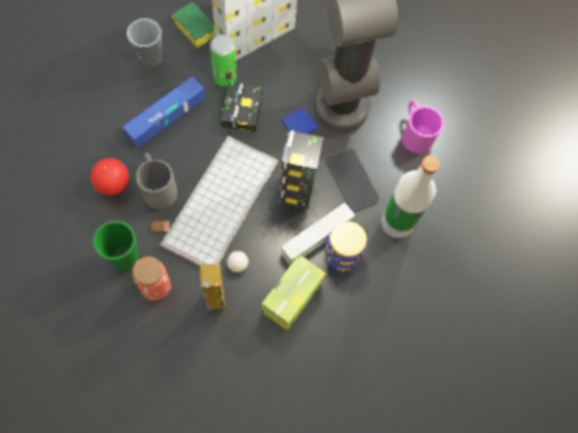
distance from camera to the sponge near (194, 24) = 1.62 metres.
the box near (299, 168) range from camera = 1.31 metres.
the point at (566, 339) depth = 1.41 metres.
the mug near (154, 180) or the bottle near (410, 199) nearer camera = The bottle.
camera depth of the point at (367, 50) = 1.33 metres.
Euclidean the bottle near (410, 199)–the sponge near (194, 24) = 0.72 metres.
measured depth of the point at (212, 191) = 1.48 metres.
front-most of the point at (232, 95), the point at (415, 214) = The point at (415, 214).
